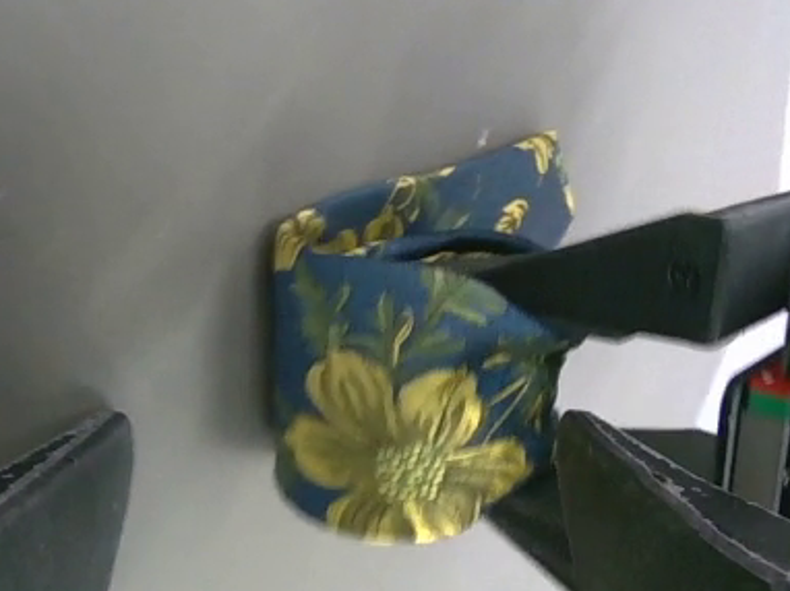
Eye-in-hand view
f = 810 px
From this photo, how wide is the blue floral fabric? 5.8 centimeters
